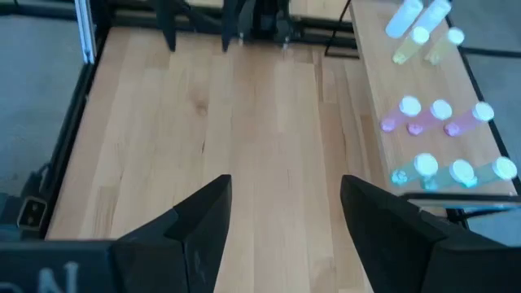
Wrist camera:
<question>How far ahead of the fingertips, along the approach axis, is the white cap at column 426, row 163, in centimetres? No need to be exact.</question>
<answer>~19 centimetres</answer>
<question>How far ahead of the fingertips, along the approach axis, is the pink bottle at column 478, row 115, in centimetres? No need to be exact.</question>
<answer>~26 centimetres</answer>
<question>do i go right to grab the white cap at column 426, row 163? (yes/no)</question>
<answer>yes</answer>
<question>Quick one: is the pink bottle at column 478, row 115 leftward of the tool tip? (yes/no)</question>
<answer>no</answer>
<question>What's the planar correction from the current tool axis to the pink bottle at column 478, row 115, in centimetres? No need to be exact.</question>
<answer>right by 29 centimetres, then down by 3 centimetres</answer>
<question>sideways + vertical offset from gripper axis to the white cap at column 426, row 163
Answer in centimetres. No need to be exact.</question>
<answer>right by 19 centimetres, then down by 8 centimetres</answer>
